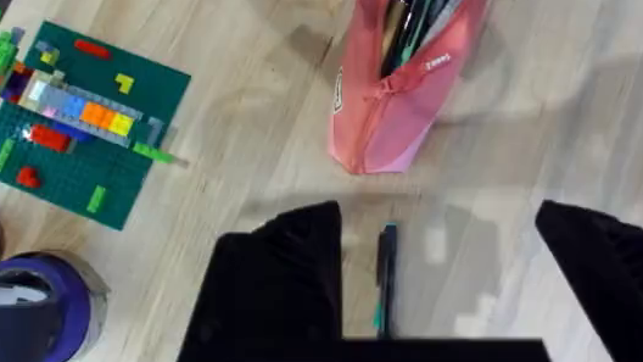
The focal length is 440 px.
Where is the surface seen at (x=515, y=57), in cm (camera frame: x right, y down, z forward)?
(18.6, -11.8, 41.8)

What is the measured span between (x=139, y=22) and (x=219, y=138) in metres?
0.145

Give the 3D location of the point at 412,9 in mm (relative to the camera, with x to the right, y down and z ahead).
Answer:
(81, -152, 391)

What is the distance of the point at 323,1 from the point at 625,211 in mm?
345

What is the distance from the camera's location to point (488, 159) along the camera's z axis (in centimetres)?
40.6

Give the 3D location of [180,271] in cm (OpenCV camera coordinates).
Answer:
(-12.8, 8.2, 41.1)

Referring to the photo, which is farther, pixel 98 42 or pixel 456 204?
pixel 98 42

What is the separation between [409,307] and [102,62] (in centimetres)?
37.3

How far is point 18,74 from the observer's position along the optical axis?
1.197 ft

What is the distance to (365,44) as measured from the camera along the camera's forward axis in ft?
1.105

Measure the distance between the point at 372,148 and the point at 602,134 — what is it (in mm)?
227

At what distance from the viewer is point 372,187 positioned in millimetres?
410

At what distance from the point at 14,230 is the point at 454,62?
423 mm

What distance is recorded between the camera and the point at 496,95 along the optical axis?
41.4cm

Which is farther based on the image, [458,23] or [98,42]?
[98,42]

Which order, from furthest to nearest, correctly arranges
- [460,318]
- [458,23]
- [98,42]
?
1. [98,42]
2. [460,318]
3. [458,23]

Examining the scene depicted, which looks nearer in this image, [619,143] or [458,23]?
[458,23]

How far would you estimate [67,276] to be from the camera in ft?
1.229

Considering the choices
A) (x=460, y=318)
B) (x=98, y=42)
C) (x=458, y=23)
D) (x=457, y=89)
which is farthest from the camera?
(x=98, y=42)

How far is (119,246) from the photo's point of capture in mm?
418

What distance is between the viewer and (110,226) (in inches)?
16.51

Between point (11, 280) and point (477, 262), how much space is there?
38.7 centimetres

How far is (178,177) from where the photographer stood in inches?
16.67
